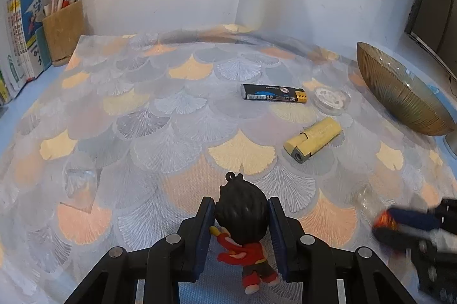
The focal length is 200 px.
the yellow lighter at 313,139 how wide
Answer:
around 2.4 cm
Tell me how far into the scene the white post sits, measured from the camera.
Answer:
around 23.9 cm
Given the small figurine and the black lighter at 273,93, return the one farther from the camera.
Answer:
the black lighter
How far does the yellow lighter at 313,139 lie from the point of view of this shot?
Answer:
around 17.2 cm
